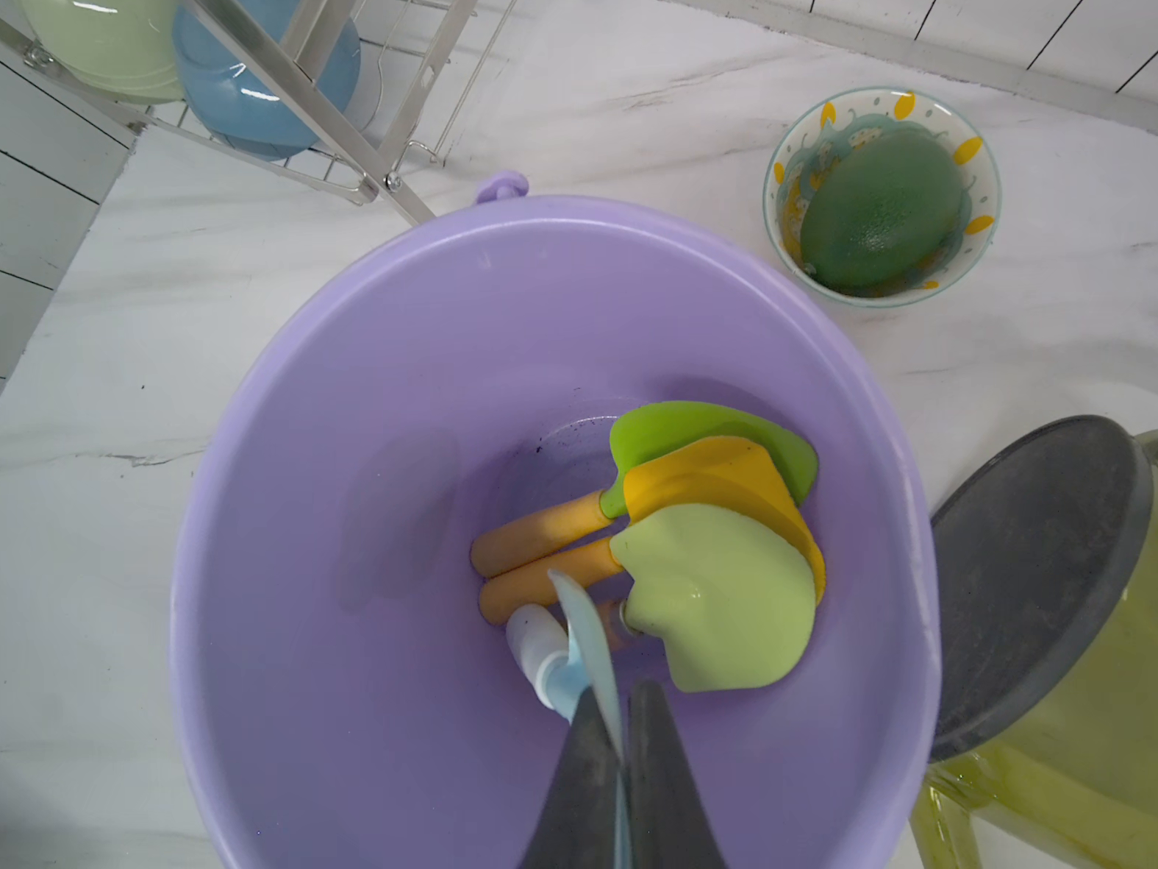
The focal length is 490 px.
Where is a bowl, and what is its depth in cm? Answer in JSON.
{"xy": [855, 116], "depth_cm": 27.9}
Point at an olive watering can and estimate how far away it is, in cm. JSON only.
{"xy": [1085, 634], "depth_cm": 17.1}
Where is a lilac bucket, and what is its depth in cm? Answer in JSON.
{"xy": [418, 413], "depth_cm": 20.5}
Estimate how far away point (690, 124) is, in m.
0.345
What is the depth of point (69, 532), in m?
0.345
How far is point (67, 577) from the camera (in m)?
0.340
